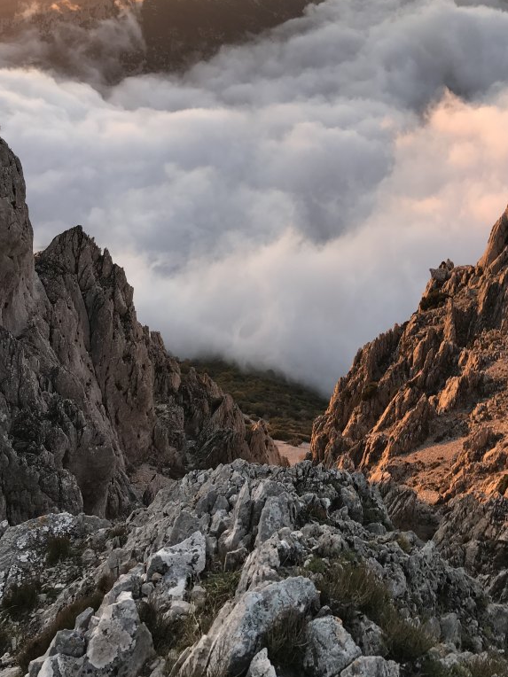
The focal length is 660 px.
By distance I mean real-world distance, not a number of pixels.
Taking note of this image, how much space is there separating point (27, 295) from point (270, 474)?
104ft

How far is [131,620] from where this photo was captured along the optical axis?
10.2m

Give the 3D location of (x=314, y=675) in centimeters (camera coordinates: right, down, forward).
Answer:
(78, 431, 874)

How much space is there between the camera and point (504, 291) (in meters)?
61.6

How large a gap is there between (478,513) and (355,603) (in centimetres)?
2852

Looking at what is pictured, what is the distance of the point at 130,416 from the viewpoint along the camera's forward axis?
189 feet

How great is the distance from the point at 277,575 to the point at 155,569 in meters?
2.65

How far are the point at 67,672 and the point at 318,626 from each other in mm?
3484

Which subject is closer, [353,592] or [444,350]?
[353,592]

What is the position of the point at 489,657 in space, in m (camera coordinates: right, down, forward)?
(3.91, 5.28, 11.21)

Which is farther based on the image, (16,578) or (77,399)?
(77,399)

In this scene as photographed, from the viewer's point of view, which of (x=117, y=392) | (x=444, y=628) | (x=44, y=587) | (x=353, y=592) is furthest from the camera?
(x=117, y=392)

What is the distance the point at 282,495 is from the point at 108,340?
42.3 m

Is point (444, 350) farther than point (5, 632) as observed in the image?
Yes

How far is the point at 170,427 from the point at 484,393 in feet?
93.2

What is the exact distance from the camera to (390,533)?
17.8 meters

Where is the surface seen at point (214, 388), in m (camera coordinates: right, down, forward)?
(-4.34, 5.55, 74.56)

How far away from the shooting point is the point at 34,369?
41.2m

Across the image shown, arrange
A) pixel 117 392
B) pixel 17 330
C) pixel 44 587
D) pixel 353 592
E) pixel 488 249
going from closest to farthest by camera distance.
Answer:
pixel 353 592 < pixel 44 587 < pixel 17 330 < pixel 117 392 < pixel 488 249

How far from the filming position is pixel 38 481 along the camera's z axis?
35.6 m

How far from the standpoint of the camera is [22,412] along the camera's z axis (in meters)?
39.1

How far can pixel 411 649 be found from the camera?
956 centimetres

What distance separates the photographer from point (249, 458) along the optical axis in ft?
205
